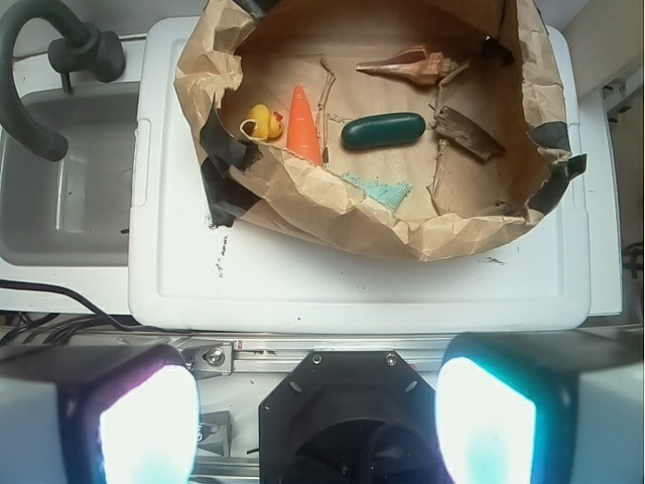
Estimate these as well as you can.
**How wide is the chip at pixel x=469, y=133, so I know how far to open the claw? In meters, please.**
0.022 m

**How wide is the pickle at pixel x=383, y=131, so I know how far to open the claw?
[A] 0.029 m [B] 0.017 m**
[A] 0.029 m

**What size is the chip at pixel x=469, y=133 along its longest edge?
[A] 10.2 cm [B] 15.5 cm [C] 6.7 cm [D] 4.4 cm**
[C] 6.7 cm

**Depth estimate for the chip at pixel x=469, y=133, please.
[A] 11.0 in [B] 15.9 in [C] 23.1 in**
[A] 11.0 in

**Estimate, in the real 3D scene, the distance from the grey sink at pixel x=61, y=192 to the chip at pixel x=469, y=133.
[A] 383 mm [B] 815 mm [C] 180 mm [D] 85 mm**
[A] 383 mm

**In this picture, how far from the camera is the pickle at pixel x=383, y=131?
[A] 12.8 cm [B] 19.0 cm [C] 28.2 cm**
[C] 28.2 cm

